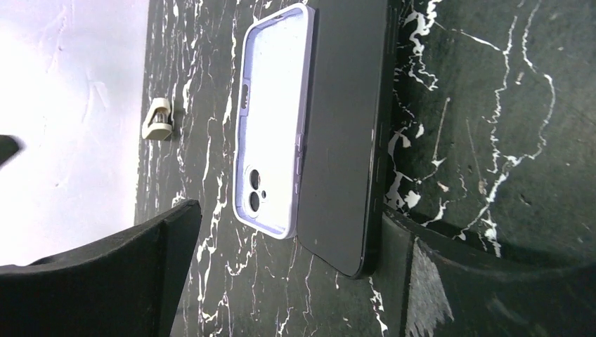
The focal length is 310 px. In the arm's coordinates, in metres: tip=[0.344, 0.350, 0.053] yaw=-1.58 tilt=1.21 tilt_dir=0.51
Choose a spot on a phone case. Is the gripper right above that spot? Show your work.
Phone case: pixel (278, 38)
Going straight down, the gripper lands at: (320, 206)
Error right in the image ≈ -0.049 m
Error up in the image ≈ 0.118 m
Image right, in the arm's axes = (cos(yaw), sin(yaw)) = (cos(-1.58), sin(-1.58)) = (-0.009, -1.000)
Image up, in the arm's axes = (-sin(yaw), cos(yaw)) = (1.000, -0.009)
Move = error right × image right + error up × image up = -0.049 × (-0.009, -1.000) + 0.118 × (1.000, -0.009) = (0.118, 0.048) m
Target = tip + move = (0.344, 0.350) + (0.118, 0.048) = (0.462, 0.398) m
Distance to move = √(0.118² + 0.048²) = 0.127 m
Lined up (within 0.02 m)? 0.127 ≥ 0.02, so no
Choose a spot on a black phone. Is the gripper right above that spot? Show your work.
Black phone: pixel (353, 64)
Going straight down, the gripper lands at: (320, 206)
Error right in the image ≈ 0.027 m
Error up in the image ≈ 0.068 m
Image right, in the arm's axes = (cos(yaw), sin(yaw)) = (cos(-1.58), sin(-1.58)) = (-0.009, -1.000)
Image up, in the arm's axes = (-sin(yaw), cos(yaw)) = (1.000, -0.009)
Move = error right × image right + error up × image up = 0.027 × (-0.009, -1.000) + 0.068 × (1.000, -0.009) = (0.068, -0.028) m
Target = tip + move = (0.344, 0.350) + (0.068, -0.028) = (0.412, 0.322) m
Distance to move = √(0.068² + (-0.028)²) = 0.074 m
Lined up (within 0.02 m)? 0.074 ≥ 0.02, so no
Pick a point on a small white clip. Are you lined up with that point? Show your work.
Small white clip: pixel (156, 131)
Going straight down, the gripper lands at: (320, 206)
Error right in the image ≈ -0.321 m
Error up in the image ≈ 0.094 m
Image right, in the arm's axes = (cos(yaw), sin(yaw)) = (cos(-1.58), sin(-1.58)) = (-0.009, -1.000)
Image up, in the arm's axes = (-sin(yaw), cos(yaw)) = (1.000, -0.009)
Move = error right × image right + error up × image up = -0.321 × (-0.009, -1.000) + 0.094 × (1.000, -0.009) = (0.097, 0.320) m
Target = tip + move = (0.344, 0.350) + (0.097, 0.320) = (0.441, 0.670) m
Distance to move = √(0.097² + 0.320²) = 0.334 m
Lined up (within 0.02 m)? 0.334 ≥ 0.02, so no
